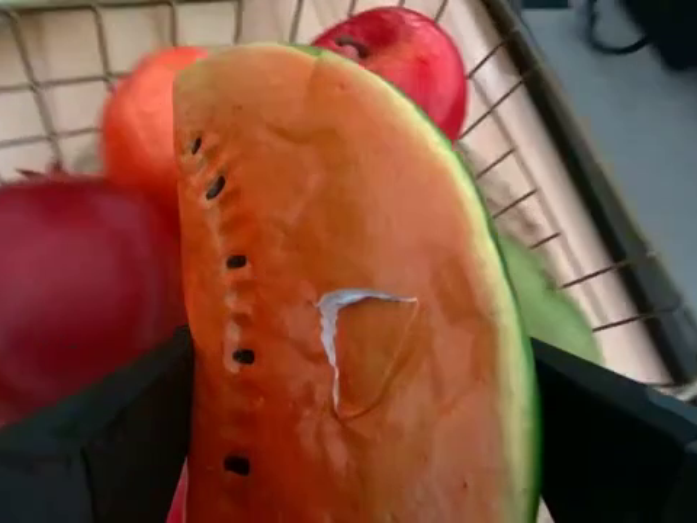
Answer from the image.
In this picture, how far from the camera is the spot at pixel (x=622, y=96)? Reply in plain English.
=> 1960 millimetres from the camera.
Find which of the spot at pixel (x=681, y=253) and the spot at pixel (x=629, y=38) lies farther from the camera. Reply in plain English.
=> the spot at pixel (x=629, y=38)
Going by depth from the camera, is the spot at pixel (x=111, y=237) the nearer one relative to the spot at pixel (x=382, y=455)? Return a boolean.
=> false
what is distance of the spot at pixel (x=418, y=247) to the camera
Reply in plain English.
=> Roughly 79 millimetres.
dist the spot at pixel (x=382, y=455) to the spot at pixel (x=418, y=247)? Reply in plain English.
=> About 34 millimetres, straight-line.
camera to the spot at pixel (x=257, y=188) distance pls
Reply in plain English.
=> Maybe 91 millimetres.
